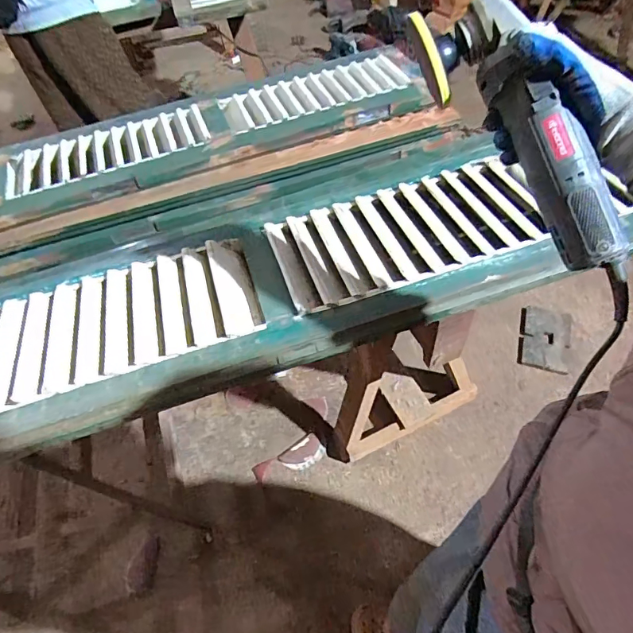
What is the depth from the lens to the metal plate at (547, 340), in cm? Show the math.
Edge pixels: (543, 308), (543, 370)
Real size parallel to the image plane ≈ 20.9 cm
Apparent size = 370 - 308 = 62 px
Focal length ≈ 460 px
Depth = focal length · real size / apparent size = 460 · 20.9 / 62 = 155.1 cm
